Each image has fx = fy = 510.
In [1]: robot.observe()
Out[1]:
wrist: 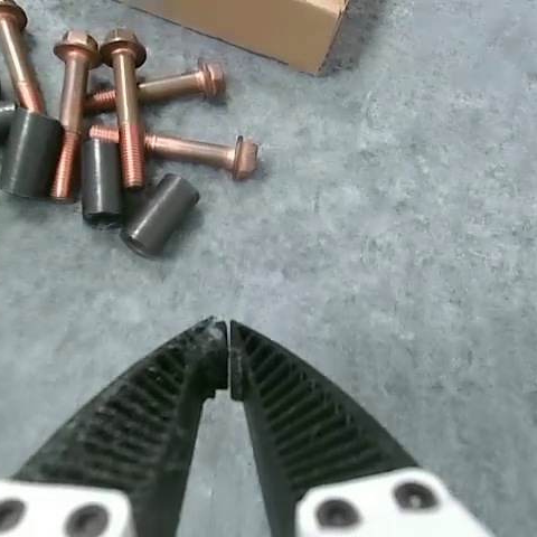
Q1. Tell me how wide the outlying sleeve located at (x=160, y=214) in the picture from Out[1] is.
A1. 1.7 cm

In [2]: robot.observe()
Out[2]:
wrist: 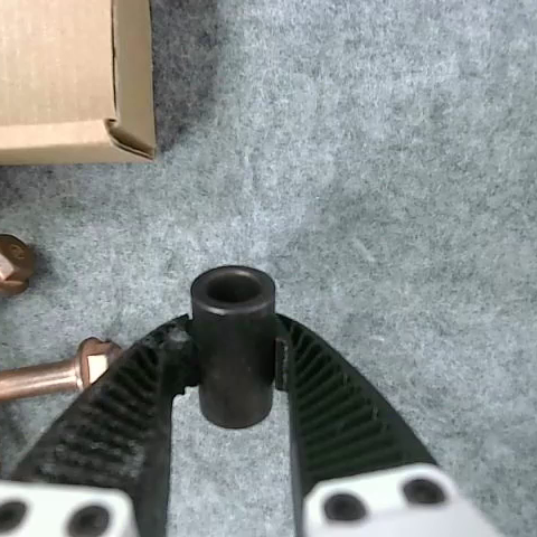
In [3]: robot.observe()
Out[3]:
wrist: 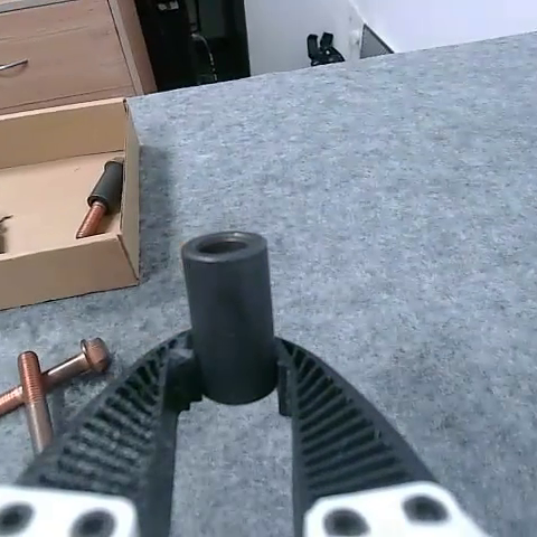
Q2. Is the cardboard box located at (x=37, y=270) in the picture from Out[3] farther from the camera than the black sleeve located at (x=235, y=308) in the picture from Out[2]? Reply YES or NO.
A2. YES

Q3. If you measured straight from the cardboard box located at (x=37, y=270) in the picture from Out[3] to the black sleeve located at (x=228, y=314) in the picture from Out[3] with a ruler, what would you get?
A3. 19.1 cm

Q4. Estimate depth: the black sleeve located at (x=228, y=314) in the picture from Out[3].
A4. 11.6 cm

